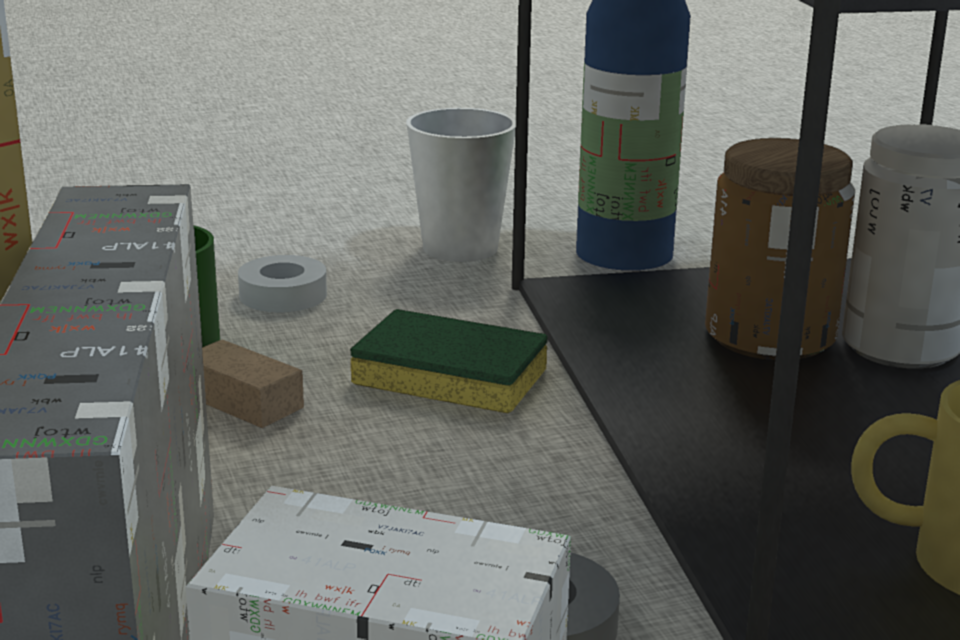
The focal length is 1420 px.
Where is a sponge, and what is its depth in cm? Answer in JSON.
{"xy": [450, 360], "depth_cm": 86.8}
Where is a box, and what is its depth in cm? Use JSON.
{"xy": [250, 384], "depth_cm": 83.2}
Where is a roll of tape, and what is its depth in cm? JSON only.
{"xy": [282, 283], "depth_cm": 99.4}
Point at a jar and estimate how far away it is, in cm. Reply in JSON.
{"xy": [764, 245], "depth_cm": 88.3}
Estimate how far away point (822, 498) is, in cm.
75.8
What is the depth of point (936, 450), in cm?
67.9
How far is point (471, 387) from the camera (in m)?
0.86
